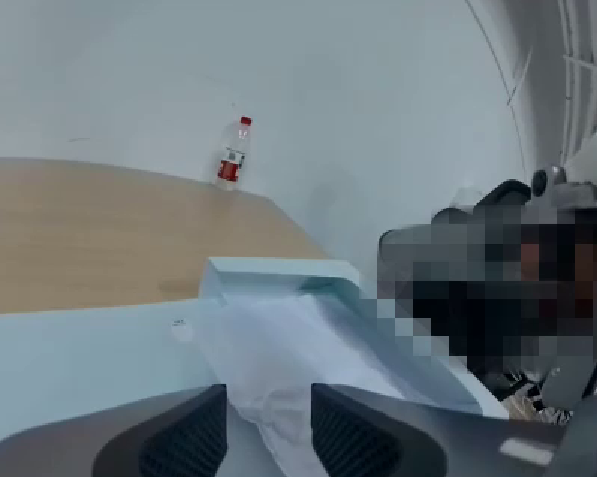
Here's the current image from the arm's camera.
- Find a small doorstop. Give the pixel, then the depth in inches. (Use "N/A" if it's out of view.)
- N/A
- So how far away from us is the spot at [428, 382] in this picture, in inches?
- That's 8.2 in.
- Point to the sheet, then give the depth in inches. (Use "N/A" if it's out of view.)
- [283, 349], 8.0 in
